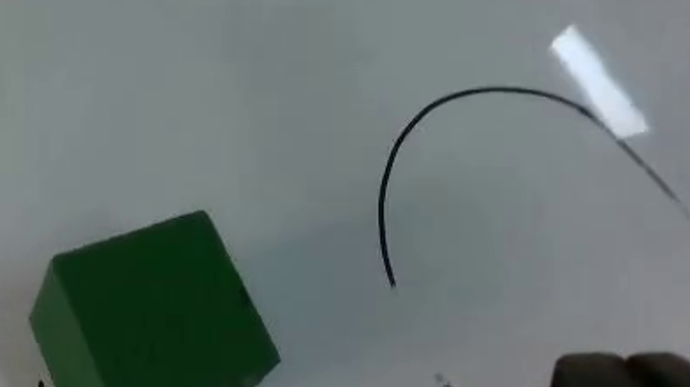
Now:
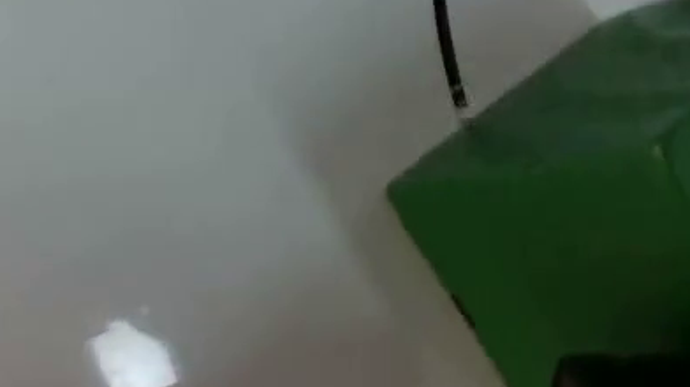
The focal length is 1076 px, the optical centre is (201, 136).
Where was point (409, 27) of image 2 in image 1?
[370, 256]
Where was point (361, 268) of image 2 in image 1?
[347, 348]
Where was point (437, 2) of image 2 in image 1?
[382, 247]
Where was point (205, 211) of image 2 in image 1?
[281, 317]
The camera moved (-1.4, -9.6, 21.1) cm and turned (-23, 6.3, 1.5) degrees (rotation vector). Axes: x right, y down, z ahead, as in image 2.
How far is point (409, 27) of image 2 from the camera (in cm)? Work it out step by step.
In image 1: (370, 256)
Lens distortion: small
Without the rotation = (370, 256) rotated by (23, -6.3, -1.5) degrees = (250, -188)
Shift in y = -188 - 27 = -215 px
Pixels from centre = -188 - 136 = -324 px
Depth = (focal length * move down - pixels from centre * move ahead) / shift = (1076 * (-9.6) - (-324) * 21.1) / (-215) = (-10329.6 - (-6836.4)) / (-215) = -3493.2 / (-215) = 16.2 cm
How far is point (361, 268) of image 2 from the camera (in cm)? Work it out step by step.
In image 1: (347, 348)
Lens distortion: small
Without the rotation = (347, 348) rotated by (23, -6.3, -1.5) degrees = (226, -93)
Shift in y = -93 - 268 = -361 px
Pixels from centre = -93 - 136 = -229 px
Depth = (focal length * move down - pixels from centre * move ahead) / shift = (1076 * (-9.6) - (-229) * 21.1) / (-361) = (-10329.6 - (-4831.9)) / (-361) = -5497.7 / (-361) = 15.2 cm
